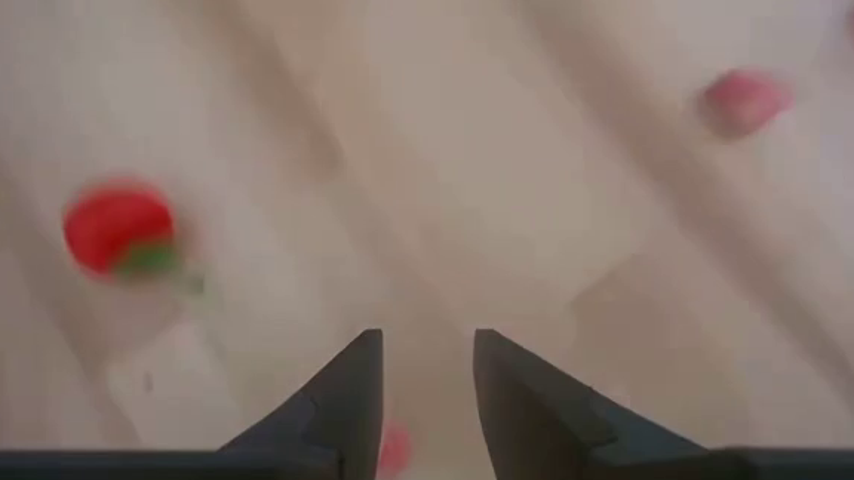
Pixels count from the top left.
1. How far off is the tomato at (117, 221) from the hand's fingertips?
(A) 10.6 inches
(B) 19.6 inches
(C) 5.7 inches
(C) 5.7 inches
